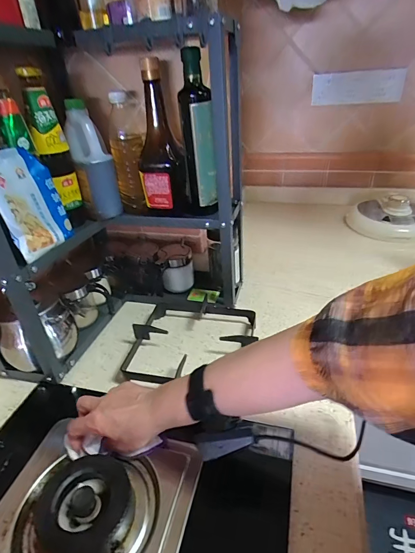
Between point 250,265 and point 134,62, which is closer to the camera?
point 134,62

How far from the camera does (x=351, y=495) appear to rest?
400mm

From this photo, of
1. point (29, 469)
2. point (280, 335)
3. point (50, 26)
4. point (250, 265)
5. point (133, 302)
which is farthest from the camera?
point (250, 265)

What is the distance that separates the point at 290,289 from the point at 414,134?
767mm

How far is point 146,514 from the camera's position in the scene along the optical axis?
1.292ft

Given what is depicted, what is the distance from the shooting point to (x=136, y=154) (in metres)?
0.69

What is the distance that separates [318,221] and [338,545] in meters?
1.05

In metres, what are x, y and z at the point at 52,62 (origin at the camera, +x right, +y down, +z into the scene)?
(-0.316, -0.435, 0.679)

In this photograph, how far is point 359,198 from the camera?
1.22 m

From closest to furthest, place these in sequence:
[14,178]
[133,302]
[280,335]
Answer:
1. [280,335]
2. [14,178]
3. [133,302]

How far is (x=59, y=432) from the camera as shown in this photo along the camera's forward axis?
46.2cm

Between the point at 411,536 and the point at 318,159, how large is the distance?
124.5 centimetres

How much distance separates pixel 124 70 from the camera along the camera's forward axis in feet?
2.18

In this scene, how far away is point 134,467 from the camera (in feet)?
1.44

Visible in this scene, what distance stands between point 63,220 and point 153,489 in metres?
0.43

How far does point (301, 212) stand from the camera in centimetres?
126.4

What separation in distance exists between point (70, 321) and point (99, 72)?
51.4 centimetres

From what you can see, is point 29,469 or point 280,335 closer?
point 280,335

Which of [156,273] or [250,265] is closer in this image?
[156,273]

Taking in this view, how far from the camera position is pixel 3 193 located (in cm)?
49.0

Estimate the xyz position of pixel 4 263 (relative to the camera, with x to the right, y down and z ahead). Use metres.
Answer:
(-0.281, -0.018, 0.462)

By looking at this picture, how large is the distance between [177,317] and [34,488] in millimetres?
378

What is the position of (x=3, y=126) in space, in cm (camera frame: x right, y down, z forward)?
(-32.4, -23.8, 53.2)
